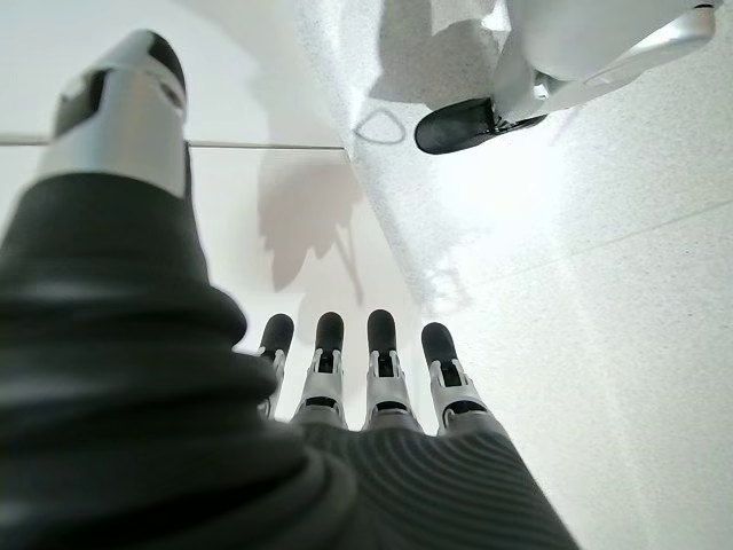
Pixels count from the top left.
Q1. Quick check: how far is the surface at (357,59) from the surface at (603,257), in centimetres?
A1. 47.8 cm.

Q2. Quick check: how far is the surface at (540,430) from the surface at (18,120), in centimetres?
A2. 72.9 cm.

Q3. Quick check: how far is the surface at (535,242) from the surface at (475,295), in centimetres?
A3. 12.2 cm.

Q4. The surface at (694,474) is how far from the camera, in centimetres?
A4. 60.2 cm.

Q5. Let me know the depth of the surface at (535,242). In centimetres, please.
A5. 57.6 cm.

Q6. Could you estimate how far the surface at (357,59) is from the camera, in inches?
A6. 21.0 in.

